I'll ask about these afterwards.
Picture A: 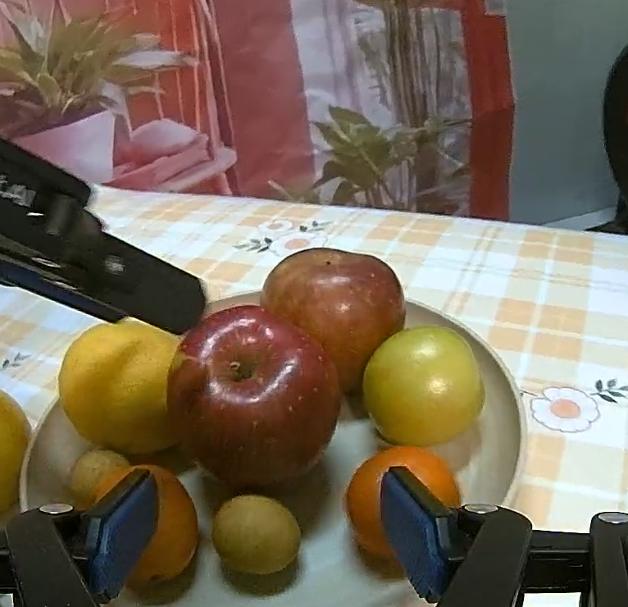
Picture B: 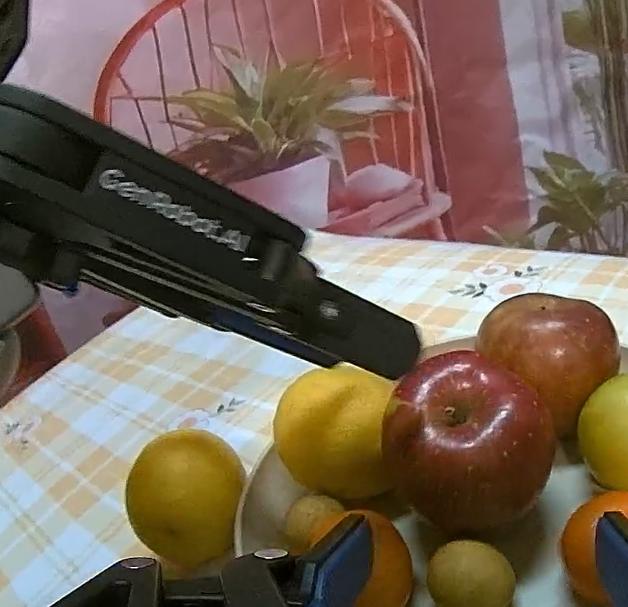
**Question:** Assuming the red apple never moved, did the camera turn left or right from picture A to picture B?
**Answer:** Left.

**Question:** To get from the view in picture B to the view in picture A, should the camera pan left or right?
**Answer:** Right.

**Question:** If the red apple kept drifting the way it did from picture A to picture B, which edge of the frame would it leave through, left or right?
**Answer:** Right.

